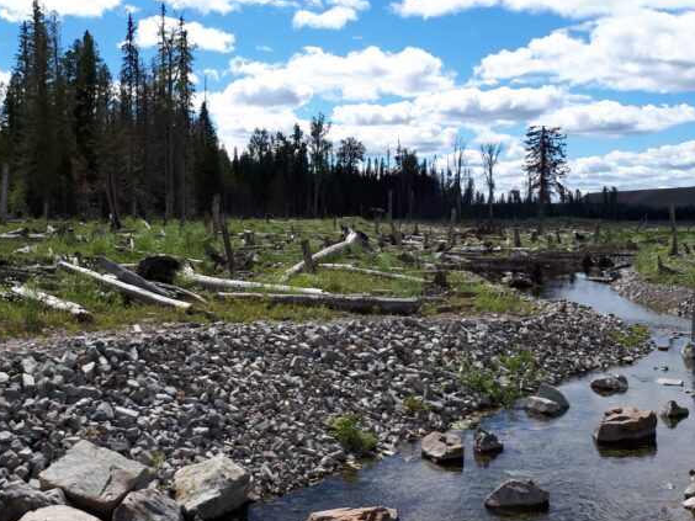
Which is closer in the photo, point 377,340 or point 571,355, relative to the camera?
point 377,340

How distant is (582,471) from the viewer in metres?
10.8

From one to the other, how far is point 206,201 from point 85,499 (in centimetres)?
7078

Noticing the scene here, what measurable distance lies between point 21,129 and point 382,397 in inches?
2153

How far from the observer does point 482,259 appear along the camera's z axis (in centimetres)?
4148

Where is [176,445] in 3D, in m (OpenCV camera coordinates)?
(-2.20, 2.37, 9.69)

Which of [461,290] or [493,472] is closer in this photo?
[493,472]

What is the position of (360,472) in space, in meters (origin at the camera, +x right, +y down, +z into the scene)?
(0.16, 2.85, 10.38)

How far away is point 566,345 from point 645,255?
29.3m

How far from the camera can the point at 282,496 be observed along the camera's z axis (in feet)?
30.8

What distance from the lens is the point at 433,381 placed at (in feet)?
47.3

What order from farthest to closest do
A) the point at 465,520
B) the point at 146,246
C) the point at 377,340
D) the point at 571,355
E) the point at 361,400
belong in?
the point at 146,246 > the point at 571,355 > the point at 377,340 > the point at 361,400 > the point at 465,520

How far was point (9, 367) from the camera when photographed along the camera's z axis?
9853 millimetres

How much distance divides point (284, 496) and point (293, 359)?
3996 millimetres

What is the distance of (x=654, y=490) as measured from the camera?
10.0 m

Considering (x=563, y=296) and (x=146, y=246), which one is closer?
(x=146, y=246)

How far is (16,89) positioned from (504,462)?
6625cm

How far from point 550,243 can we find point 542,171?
53.8ft

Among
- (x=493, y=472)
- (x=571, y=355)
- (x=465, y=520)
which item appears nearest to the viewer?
(x=465, y=520)

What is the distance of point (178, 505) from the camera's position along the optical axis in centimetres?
837

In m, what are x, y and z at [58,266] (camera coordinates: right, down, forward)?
(-7.19, 0.16, 18.37)

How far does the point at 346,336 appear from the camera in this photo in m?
15.1

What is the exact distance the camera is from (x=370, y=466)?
10.6 metres
